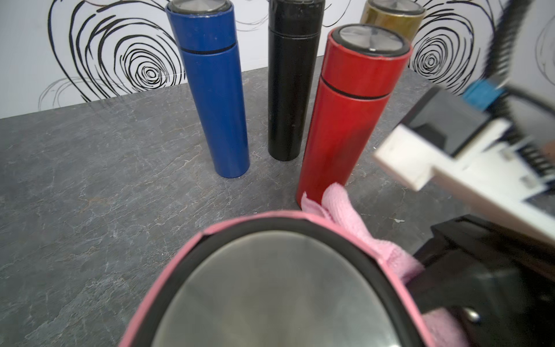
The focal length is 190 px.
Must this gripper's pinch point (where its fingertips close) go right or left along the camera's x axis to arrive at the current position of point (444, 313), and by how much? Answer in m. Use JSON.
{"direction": "right", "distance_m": 0.093}

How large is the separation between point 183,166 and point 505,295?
1.265 feet

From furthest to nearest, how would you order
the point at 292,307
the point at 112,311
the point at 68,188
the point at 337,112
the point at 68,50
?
the point at 68,50 → the point at 68,188 → the point at 112,311 → the point at 337,112 → the point at 292,307

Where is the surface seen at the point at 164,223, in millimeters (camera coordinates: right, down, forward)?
(-166, 67, 289)

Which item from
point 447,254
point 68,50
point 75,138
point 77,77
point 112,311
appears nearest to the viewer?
point 447,254

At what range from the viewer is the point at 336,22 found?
2.070ft

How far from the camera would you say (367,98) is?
0.153 meters

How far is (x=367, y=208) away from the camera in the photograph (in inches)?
12.42

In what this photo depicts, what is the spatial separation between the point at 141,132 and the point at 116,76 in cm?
20.5

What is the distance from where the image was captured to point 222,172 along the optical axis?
0.332 meters

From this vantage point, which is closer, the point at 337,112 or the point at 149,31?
the point at 337,112

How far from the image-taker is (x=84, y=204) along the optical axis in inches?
11.89

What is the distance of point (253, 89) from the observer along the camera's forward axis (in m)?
0.516

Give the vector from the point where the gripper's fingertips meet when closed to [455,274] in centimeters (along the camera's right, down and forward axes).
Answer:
(8.9, -0.5, 0.0)

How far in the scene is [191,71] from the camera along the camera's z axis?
20.8cm

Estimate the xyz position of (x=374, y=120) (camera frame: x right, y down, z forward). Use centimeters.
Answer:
(8.8, -4.6, 17.3)

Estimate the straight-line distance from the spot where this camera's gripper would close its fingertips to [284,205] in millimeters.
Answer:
219

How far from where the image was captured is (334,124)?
0.177 metres

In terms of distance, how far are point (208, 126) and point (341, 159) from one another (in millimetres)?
177

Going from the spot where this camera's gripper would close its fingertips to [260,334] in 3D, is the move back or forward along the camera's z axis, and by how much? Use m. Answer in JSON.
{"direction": "back", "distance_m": 0.035}

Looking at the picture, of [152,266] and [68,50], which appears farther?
[68,50]

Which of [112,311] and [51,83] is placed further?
[51,83]

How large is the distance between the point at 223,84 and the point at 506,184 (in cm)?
23.6

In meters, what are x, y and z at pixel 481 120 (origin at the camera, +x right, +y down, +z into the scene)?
(0.101, -0.025, 0.095)

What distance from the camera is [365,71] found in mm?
138

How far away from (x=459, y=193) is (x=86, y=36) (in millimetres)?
664

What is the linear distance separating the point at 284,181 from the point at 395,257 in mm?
232
